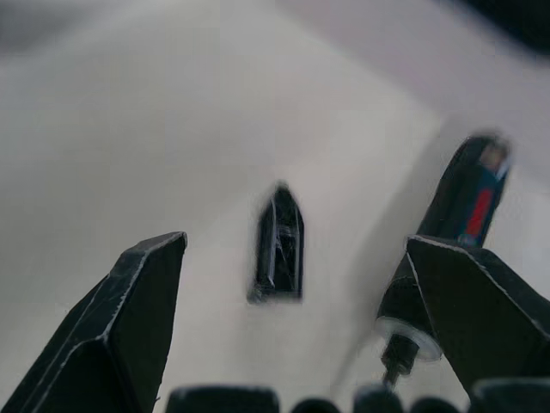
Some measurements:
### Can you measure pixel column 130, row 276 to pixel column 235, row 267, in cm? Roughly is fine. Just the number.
11

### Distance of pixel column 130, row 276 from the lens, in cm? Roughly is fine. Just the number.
7

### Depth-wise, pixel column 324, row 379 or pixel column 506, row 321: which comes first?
pixel column 506, row 321

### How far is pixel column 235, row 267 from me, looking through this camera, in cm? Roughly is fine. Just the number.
18

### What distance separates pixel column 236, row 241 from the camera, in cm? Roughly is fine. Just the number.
19

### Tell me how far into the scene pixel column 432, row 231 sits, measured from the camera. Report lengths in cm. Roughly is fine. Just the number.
20

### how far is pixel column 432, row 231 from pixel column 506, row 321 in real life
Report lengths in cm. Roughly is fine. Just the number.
14

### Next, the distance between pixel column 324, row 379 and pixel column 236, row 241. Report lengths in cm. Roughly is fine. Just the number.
8

